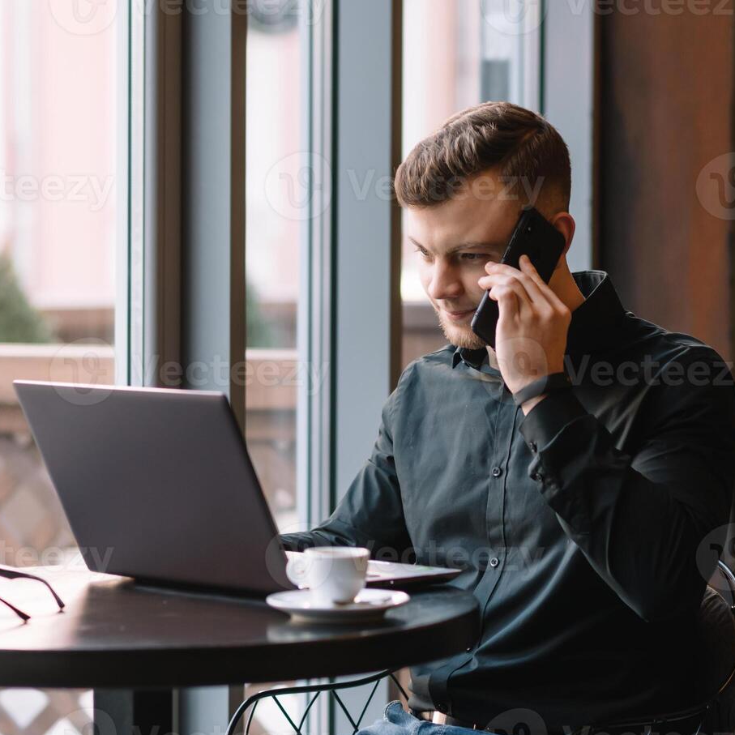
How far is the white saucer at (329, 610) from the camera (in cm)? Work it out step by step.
Endpoints: (266, 604), (409, 600)
Real size ≈ 12.6 cm
Size in pixels = √((409 - 266)² + (604 - 600)²) = 143 px
Focal length ≈ 3250 px
Depth = focal length × real size / size in pixels = 3250 × 12.6 / 143 = 286.4 cm
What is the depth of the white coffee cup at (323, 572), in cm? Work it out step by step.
Endpoints: (286, 573), (367, 573)
Real size ≈ 7.2 cm
Size in pixels = 367 - 286 = 81 px
Depth = focal length × real size / size in pixels = 3250 × 7.2 / 81 = 288.9 cm
